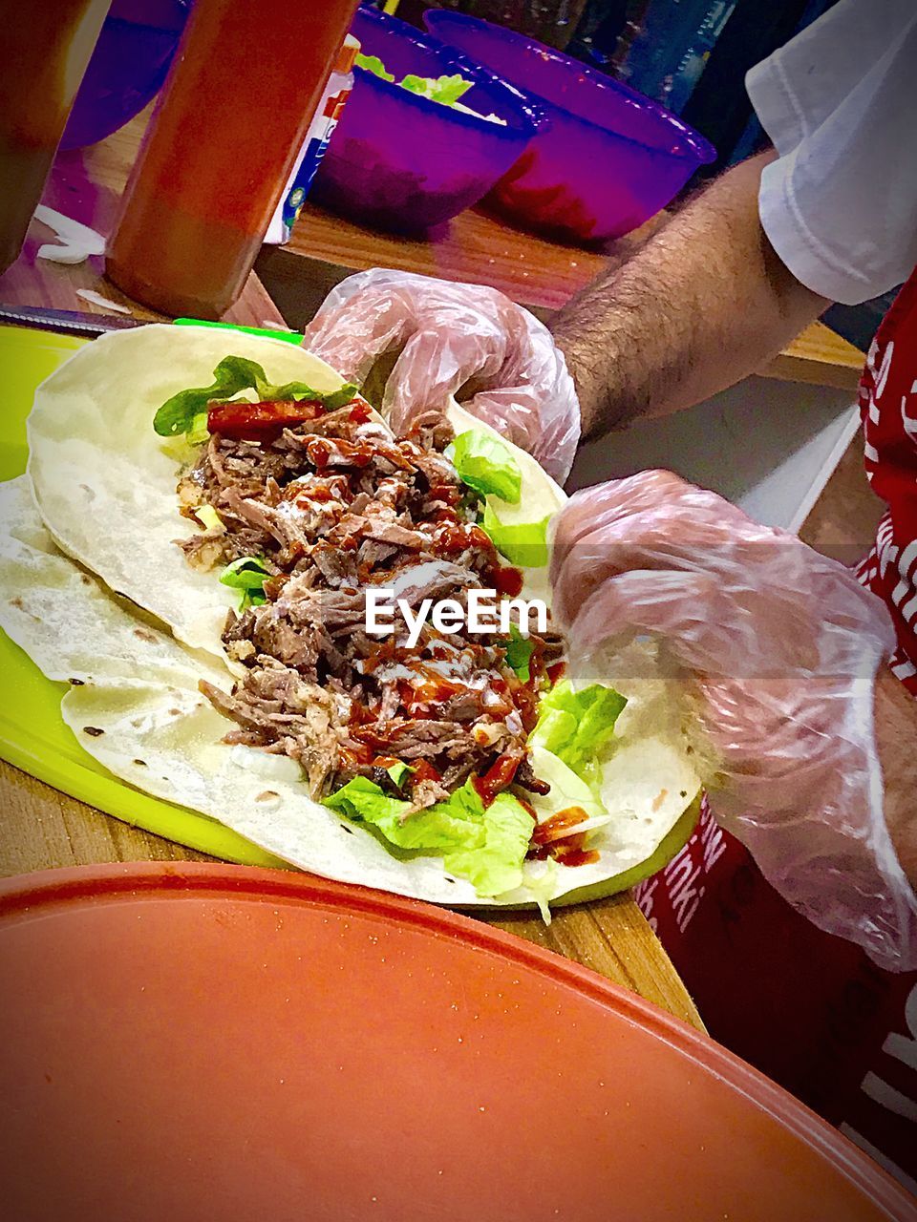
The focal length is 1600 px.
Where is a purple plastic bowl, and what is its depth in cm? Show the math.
Location: (579, 138)
Endpoints: (435, 9), (657, 209)
Size in pixels = sqrt((657 - 435)**2 + (209 - 9)**2) = 299 px
Physical size ~ 20.5 cm
Distance from the camera = focal length * physical size / size in pixels = 1600 * 20.5 / 299 = 109.7 cm
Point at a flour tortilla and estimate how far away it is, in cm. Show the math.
Location: (161, 668)
Endpoints: (25, 478), (616, 889)
Size in pixels = sqrt((616 - 25)**2 + (889 - 478)**2) = 720 px
Physical size ~ 28.2 cm
Distance from the camera = focal length * physical size / size in pixels = 1600 * 28.2 / 720 = 62.7 cm
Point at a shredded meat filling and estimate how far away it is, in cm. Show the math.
Location: (318, 609)
Endpoints: (274, 436), (454, 789)
Size in pixels = sqrt((454 - 274)**2 + (789 - 436)**2) = 396 px
Physical size ~ 16.2 cm
Distance from the camera = focal length * physical size / size in pixels = 1600 * 16.2 / 396 = 65.5 cm
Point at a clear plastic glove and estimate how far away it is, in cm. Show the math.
Location: (453, 356)
Endpoints: (326, 300), (577, 414)
Size in pixels = sqrt((577 - 326)**2 + (414 - 300)**2) = 276 px
Physical size ~ 13.2 cm
Distance from the camera = focal length * physical size / size in pixels = 1600 * 13.2 / 276 = 76.5 cm
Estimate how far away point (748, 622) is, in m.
0.60
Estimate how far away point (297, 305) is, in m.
0.95
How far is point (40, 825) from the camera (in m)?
0.55
